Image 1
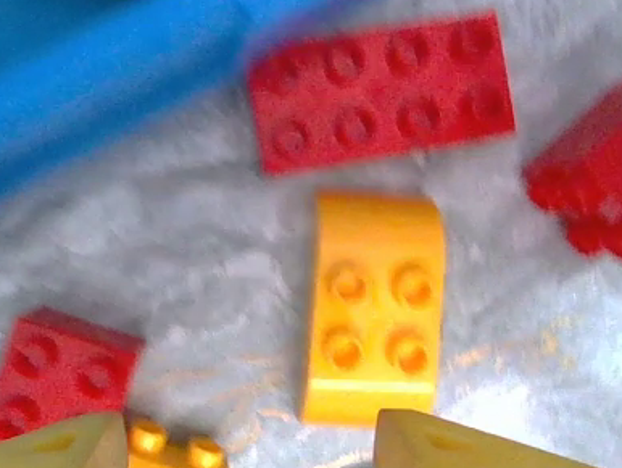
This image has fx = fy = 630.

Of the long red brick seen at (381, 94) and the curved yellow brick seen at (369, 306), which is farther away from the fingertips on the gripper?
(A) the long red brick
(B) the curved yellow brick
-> A
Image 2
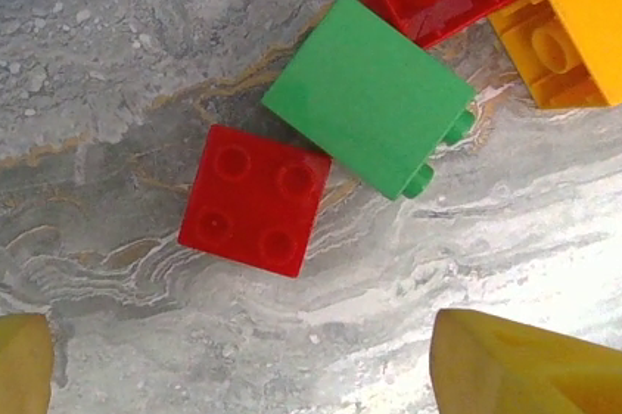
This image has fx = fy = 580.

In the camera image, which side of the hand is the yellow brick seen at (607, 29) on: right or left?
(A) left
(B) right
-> B
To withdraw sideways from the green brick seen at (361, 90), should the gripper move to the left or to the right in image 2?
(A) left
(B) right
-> A
